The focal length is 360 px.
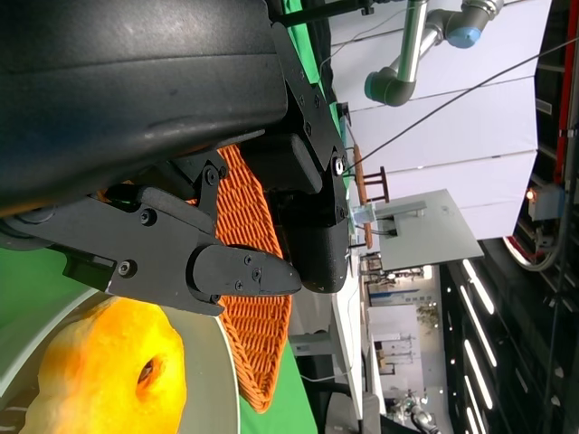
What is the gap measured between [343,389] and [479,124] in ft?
4.849

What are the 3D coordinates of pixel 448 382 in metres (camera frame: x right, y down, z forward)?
(2.351, 2.527, 5.395)

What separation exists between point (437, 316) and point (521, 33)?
15.217ft

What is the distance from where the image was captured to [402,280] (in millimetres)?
5527

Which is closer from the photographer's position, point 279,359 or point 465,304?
point 279,359

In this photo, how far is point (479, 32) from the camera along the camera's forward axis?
134.5 cm

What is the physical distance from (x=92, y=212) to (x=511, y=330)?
243.62 inches

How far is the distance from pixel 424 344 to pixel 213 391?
5.850 metres

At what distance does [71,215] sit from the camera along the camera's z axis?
75 mm

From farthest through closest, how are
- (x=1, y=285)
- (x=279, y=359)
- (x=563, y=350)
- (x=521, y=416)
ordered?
(x=521, y=416)
(x=563, y=350)
(x=279, y=359)
(x=1, y=285)

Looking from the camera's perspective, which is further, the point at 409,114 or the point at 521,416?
the point at 521,416

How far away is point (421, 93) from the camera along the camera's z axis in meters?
1.779

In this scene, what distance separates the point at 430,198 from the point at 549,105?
335.6 centimetres

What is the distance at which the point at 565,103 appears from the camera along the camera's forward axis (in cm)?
329.1

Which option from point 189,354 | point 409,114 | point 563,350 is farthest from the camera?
point 563,350

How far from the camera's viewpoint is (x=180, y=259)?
10.8cm

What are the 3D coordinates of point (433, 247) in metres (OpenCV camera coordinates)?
(0.502, 0.107, 1.283)

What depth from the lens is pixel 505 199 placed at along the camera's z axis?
6.712 ft

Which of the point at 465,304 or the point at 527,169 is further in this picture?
the point at 465,304

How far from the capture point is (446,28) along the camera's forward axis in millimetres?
1381

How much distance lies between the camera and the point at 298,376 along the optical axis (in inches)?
29.60

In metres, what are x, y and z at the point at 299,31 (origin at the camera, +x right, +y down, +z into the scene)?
(0.011, -0.444, 0.838)

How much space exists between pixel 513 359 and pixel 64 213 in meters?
6.402
